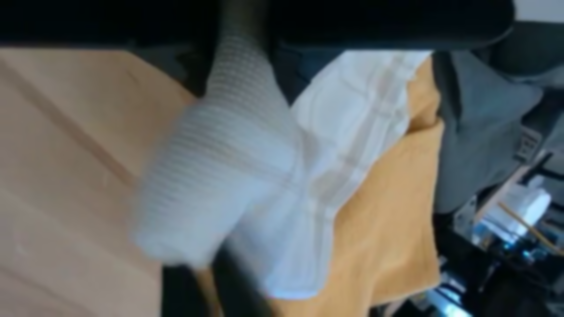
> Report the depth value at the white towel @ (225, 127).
About 0.072 meters.
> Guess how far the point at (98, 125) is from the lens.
Around 0.141 meters.
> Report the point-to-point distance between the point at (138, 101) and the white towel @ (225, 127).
Around 0.097 meters.
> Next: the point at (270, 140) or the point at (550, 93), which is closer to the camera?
The point at (270, 140), by the look of it.
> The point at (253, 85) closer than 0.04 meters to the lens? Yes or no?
no
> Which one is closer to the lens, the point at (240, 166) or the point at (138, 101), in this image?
That's the point at (240, 166).
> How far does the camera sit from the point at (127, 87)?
Close to 0.141 meters.
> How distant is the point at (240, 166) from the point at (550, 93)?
~0.424 meters
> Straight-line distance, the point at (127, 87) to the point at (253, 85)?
The distance is about 0.098 meters.
